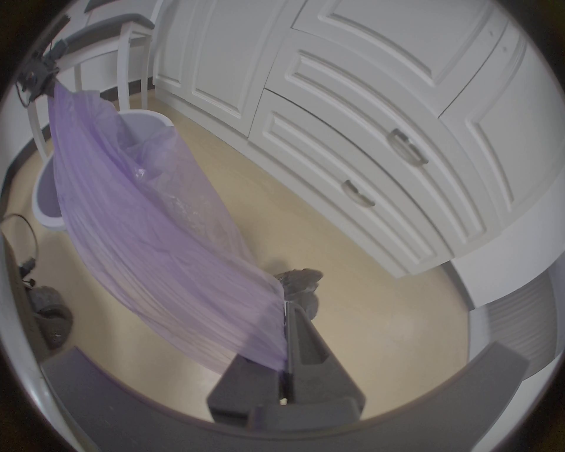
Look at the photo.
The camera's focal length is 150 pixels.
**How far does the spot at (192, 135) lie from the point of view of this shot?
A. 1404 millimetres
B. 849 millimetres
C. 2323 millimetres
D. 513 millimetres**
D

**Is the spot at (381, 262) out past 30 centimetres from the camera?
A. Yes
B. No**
A

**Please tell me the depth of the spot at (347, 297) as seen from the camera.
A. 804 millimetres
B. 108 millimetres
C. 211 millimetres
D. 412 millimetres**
D

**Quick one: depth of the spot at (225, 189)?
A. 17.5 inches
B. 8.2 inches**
A

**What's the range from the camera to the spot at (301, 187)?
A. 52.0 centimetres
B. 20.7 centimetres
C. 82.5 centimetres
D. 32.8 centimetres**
A

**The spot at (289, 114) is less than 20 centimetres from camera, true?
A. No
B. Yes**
A

